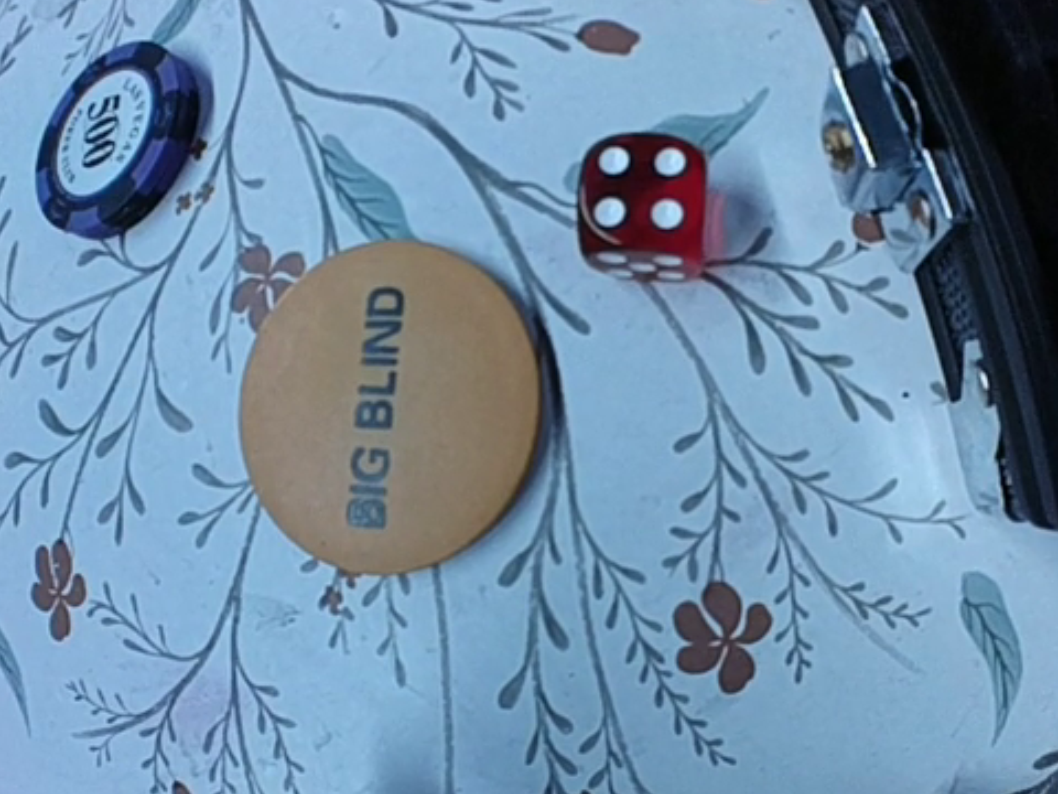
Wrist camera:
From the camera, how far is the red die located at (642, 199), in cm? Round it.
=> 9
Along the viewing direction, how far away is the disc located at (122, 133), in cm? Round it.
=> 11
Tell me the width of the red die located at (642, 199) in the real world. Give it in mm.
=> 15
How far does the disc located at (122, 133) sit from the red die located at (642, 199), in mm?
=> 101
